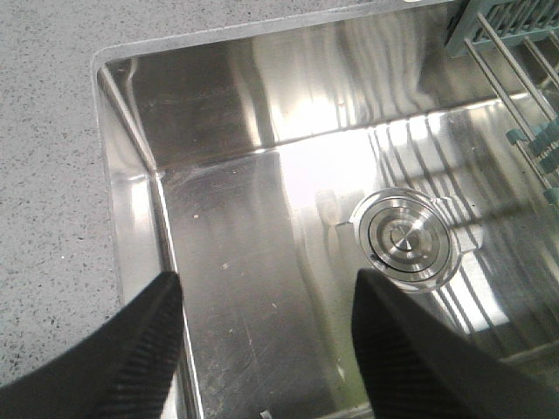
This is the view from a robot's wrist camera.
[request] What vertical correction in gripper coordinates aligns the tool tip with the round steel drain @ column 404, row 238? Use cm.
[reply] Go 17.4 cm down.
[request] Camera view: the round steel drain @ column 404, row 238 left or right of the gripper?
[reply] Right for the round steel drain @ column 404, row 238.
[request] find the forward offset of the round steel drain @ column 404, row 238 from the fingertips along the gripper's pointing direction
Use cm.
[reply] Estimated 36.4 cm.
